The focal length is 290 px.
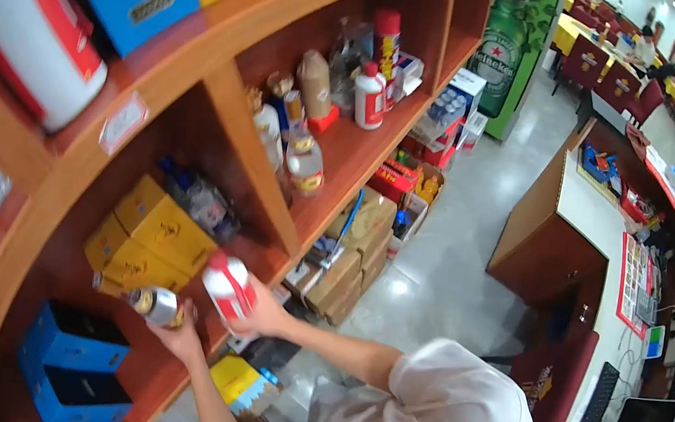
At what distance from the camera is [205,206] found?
495 mm

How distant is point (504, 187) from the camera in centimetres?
184.6

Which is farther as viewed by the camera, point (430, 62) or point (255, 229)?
point (430, 62)

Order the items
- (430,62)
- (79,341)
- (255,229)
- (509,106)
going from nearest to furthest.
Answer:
(79,341) → (255,229) → (430,62) → (509,106)

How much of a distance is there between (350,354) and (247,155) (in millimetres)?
358

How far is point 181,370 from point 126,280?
0.27m

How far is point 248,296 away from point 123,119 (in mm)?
353

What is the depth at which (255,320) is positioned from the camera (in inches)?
17.95

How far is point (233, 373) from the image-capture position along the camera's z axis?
115.1 centimetres

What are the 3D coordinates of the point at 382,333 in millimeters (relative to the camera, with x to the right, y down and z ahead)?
(263, 675, 1497)

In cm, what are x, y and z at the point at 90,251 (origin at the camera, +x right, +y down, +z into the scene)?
(-43.0, 6.3, 36.7)

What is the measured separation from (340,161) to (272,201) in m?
0.36

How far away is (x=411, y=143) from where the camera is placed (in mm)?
1625

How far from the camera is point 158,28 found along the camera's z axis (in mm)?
183

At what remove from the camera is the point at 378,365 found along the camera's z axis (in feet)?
1.36

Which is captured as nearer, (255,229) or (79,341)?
(79,341)

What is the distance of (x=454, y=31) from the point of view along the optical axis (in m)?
0.98

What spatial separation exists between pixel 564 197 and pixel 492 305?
0.81 meters

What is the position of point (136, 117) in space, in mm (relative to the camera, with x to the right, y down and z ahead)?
(-144, -72, 167)

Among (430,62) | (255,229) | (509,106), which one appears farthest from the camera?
(509,106)

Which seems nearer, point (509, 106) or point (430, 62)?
point (430, 62)

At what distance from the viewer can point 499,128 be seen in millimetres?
1995

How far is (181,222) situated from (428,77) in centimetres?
75.9
